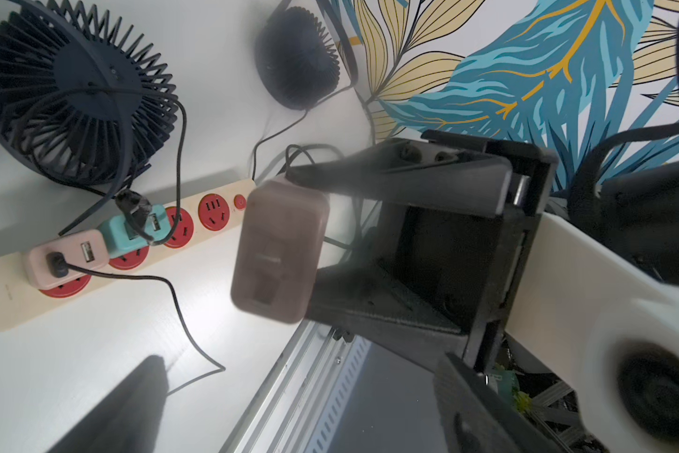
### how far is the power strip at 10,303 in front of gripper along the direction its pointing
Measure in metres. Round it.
Still 0.09 m.

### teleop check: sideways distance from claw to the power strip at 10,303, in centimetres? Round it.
Just about 19 cm to the left.

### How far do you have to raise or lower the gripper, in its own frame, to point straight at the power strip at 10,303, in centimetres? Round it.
Shift 7 cm down.

